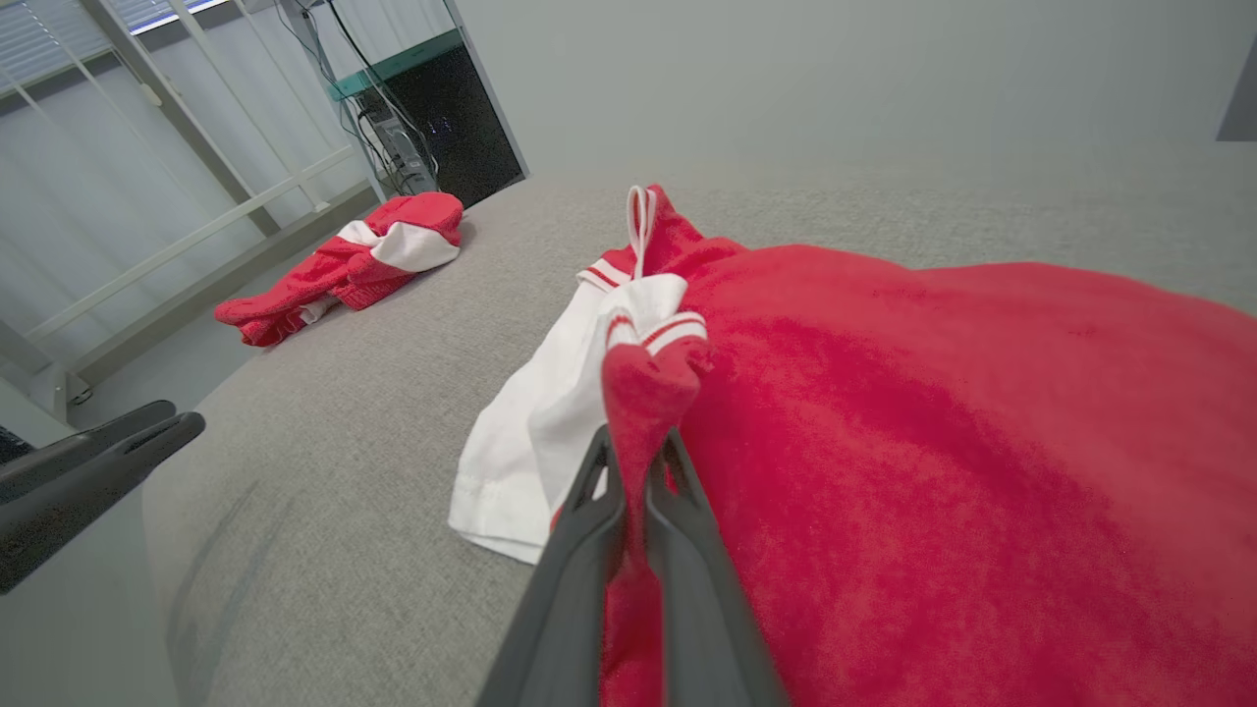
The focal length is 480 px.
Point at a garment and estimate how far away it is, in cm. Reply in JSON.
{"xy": [395, 244], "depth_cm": 34.5}
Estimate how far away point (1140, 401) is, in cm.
9.3
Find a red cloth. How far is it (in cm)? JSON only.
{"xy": [970, 428], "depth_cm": 9.9}
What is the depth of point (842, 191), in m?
0.260
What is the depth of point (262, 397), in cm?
32.9
